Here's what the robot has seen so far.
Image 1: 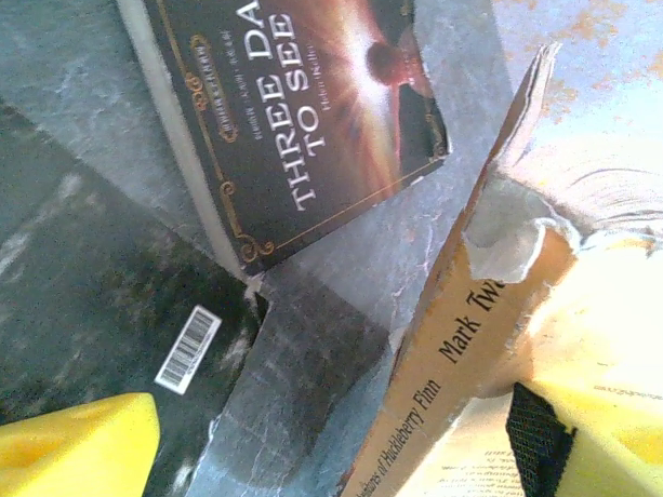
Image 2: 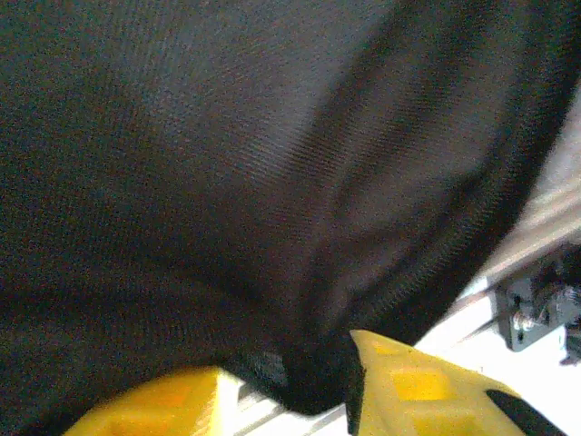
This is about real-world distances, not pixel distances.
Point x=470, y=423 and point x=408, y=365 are 0.7 inches apart.
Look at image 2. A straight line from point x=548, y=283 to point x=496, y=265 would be 2.4 inches long.
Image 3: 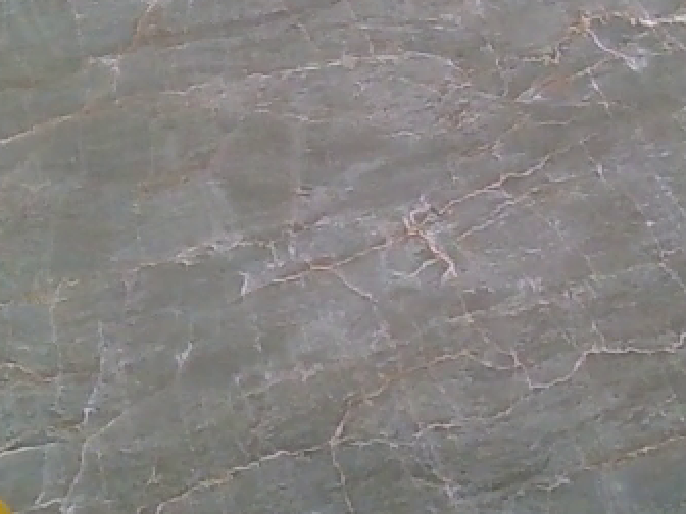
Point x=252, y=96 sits 9.1 inches from the camera.
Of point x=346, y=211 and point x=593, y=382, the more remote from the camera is point x=346, y=211.
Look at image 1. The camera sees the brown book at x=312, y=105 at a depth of 7.9 inches.
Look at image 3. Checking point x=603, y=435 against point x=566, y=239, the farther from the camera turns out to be point x=566, y=239.
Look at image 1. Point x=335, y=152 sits 8.4 inches from the camera.
